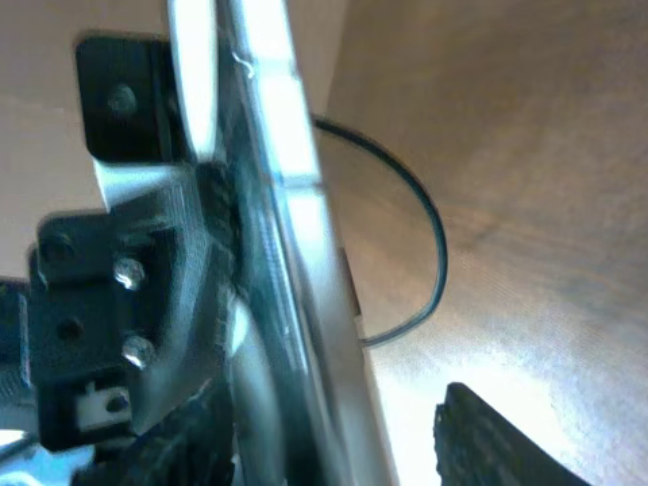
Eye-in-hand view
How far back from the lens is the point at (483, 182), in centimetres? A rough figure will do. about 35 cm
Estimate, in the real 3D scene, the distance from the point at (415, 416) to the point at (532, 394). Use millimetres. about 148 mm
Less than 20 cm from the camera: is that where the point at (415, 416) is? no
